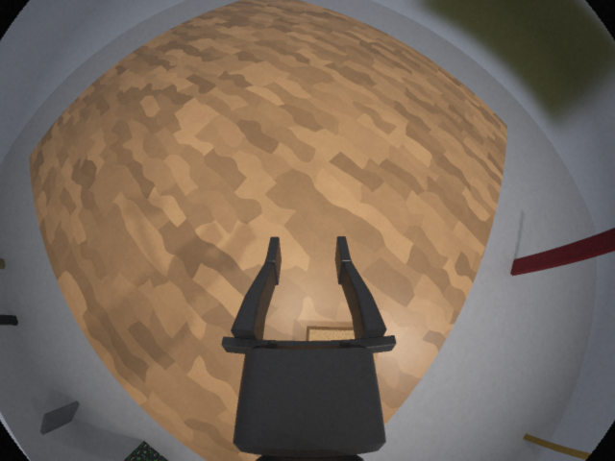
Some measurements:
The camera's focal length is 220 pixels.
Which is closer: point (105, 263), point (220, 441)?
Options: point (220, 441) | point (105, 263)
point (220, 441)
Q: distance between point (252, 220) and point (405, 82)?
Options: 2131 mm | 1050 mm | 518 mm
518 mm
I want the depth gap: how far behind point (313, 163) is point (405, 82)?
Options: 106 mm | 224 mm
106 mm
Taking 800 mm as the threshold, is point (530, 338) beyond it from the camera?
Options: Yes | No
Yes
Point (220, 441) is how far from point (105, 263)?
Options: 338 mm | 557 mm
338 mm
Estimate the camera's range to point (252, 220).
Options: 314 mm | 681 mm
314 mm
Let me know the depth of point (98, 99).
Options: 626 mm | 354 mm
354 mm
